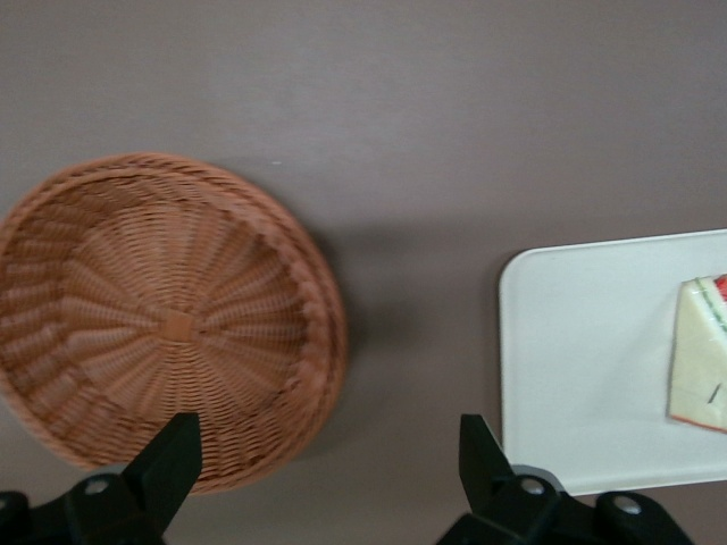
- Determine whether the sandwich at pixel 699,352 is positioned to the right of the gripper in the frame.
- yes
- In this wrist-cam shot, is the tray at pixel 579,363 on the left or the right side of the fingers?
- right
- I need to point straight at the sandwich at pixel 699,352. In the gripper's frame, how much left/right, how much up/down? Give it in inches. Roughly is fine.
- 13 in to the right and 2 in down
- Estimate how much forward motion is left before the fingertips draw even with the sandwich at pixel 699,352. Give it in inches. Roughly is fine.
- 9 in
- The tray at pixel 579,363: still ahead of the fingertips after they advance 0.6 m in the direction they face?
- no
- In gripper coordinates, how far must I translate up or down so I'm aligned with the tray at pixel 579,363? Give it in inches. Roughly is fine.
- 3 in down
